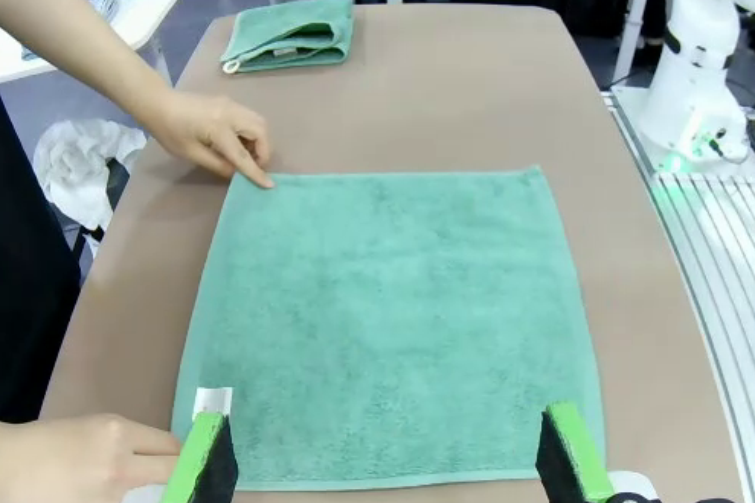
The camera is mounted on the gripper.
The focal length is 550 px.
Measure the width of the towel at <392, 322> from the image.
Maybe 352 millimetres.
